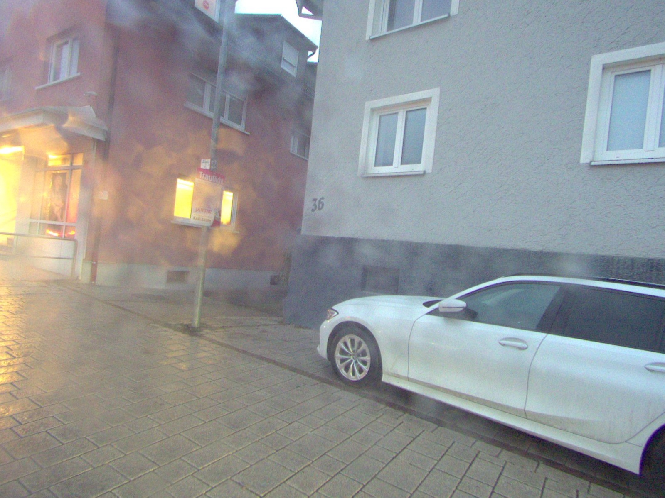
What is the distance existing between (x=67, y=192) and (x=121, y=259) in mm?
2014

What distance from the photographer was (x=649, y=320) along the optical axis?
117 inches

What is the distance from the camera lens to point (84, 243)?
30.9 ft

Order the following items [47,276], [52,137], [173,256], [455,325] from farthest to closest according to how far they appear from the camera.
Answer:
1. [173,256]
2. [47,276]
3. [52,137]
4. [455,325]

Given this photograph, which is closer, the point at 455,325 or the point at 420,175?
the point at 455,325

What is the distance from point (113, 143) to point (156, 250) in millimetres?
2788

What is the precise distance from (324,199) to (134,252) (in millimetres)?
5786

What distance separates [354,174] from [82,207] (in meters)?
6.67

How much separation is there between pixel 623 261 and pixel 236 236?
10807mm

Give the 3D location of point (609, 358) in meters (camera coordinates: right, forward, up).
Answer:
(2.01, 3.01, -0.77)

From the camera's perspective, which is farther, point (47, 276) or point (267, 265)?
point (267, 265)

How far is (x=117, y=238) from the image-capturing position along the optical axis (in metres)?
10.1

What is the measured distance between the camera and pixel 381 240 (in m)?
6.82

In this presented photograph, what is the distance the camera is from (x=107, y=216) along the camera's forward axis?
983cm

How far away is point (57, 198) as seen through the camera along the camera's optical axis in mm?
10387

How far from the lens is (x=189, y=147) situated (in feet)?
38.2

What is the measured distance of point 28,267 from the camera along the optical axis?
10.5 meters

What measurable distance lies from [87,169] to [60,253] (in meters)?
2.15

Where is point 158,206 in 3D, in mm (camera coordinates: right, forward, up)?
(-4695, 10969, 1116)

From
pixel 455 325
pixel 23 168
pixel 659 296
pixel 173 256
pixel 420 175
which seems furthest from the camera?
pixel 23 168

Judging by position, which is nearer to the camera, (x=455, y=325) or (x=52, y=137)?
(x=455, y=325)

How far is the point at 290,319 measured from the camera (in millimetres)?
7888

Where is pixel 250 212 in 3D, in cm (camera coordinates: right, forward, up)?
(-280, 1386, 120)
